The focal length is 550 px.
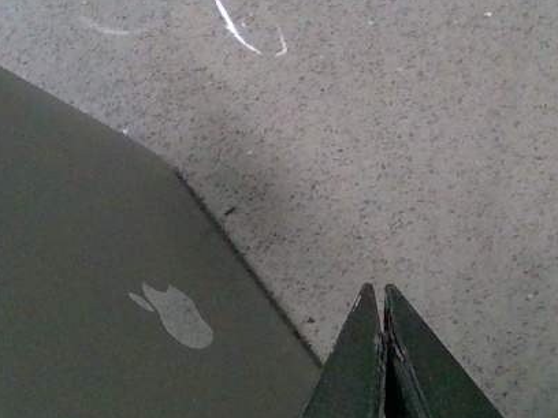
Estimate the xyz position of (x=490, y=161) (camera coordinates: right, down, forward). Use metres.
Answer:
(0.130, -0.029, 0.324)

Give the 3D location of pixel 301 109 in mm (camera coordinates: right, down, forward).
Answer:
(16, -68, 367)

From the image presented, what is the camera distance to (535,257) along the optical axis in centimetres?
28.9

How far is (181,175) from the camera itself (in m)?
0.36

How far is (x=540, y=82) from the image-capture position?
1.126ft

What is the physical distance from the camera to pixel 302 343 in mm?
296

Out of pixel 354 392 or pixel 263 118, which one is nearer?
pixel 354 392

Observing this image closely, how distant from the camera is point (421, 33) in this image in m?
0.39

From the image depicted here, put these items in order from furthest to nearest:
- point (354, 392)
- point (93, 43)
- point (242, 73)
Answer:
point (93, 43) > point (242, 73) > point (354, 392)

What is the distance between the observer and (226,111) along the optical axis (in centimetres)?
37.8

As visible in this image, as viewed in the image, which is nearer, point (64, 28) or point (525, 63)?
point (525, 63)

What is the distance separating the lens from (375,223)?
1.053 feet

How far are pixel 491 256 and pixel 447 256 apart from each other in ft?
0.08

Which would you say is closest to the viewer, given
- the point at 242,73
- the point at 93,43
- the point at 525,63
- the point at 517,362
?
the point at 517,362

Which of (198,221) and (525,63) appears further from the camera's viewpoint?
(525,63)

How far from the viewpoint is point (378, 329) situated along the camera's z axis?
3.32 inches

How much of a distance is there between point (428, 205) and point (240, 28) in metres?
0.20

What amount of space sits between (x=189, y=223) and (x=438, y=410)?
0.818 feet

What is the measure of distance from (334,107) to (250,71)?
0.07m

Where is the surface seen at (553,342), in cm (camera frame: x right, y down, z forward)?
(13.8, 6.7, 26.7)

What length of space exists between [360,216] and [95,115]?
20.8 centimetres

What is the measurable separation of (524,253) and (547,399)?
0.250 feet

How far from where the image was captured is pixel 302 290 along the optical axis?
1.020 feet
